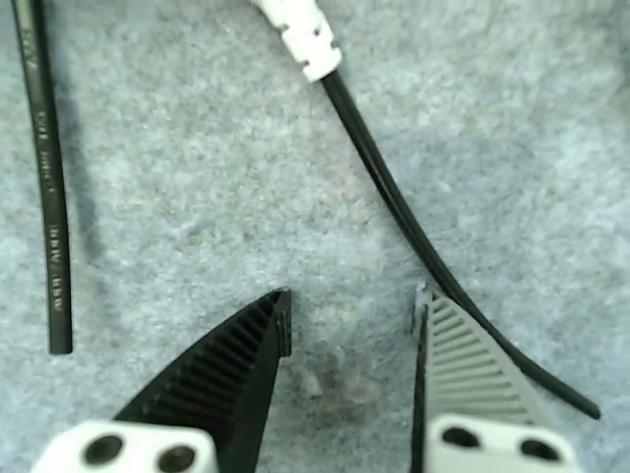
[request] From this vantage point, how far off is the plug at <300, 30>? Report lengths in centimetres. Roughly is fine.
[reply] about 9 cm
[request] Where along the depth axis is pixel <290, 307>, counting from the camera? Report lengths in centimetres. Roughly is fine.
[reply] about 12 cm
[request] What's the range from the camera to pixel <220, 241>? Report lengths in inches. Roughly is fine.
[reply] about 5 in
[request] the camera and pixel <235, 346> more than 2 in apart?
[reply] yes
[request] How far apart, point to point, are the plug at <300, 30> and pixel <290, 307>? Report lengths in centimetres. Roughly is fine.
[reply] about 7 cm
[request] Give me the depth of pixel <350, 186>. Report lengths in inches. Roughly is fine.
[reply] about 4 in
